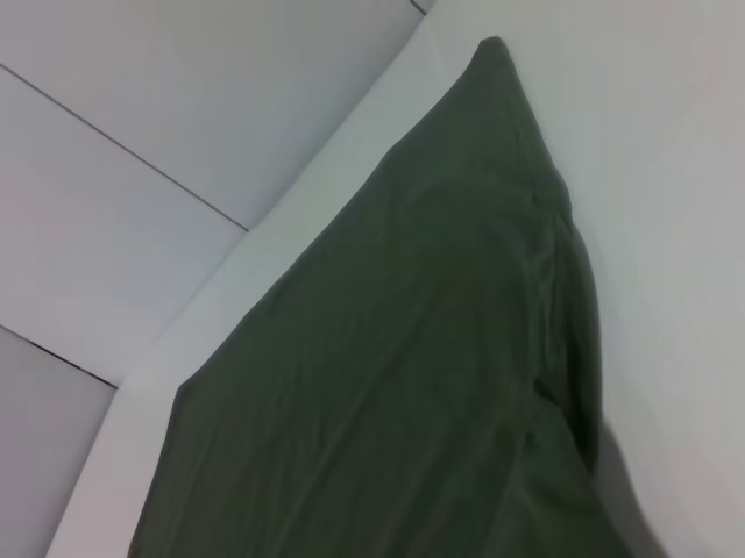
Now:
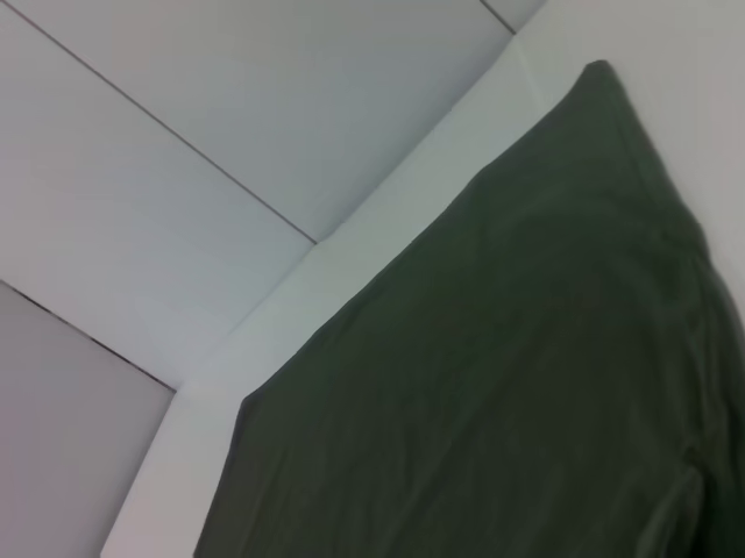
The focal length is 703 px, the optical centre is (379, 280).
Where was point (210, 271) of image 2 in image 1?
[143, 264]
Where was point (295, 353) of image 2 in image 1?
[226, 338]
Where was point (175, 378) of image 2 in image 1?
[115, 375]
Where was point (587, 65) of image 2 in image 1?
[482, 41]
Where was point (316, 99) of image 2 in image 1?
[235, 86]
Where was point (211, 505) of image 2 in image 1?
[148, 490]
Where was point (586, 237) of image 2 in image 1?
[472, 204]
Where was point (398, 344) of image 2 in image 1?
[315, 319]
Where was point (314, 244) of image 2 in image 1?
[246, 232]
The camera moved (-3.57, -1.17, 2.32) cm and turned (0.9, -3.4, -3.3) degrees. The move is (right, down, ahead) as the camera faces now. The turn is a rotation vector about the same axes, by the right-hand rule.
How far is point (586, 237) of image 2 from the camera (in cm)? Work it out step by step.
Same point in image 1: (472, 204)
Lens distortion: small
Corrected for the turn = (472, 204) rotated by (-0.9, 3.4, 3.3) degrees = (519, 221)
Disparity in x = 519 - 586 = -67 px
Pixels from centre = 519 - 379 = 140 px
Depth = (focal length · move right - pixels from centre · move ahead) / disparity = (703 · (-3.57) - 140 · 2.32) / (-67) = (-2509.71 - 324.8) / (-67) = -2834.51 / (-67) = 42.3 cm
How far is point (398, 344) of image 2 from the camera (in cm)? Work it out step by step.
Same point in image 1: (315, 319)
Lens distortion: small
Corrected for the turn = (315, 319) rotated by (-0.9, 3.4, 3.3) degrees = (354, 327)
Disparity in x = 354 - 398 = -44 px
Pixels from centre = 354 - 379 = -25 px
Depth = (focal length · move right - pixels from centre · move ahead) / disparity = (703 · (-3.57) - (-25) · 2.32) / (-44) = (-2509.71 - (-58)) / (-44) = -2451.71 / (-44) = 55.7 cm
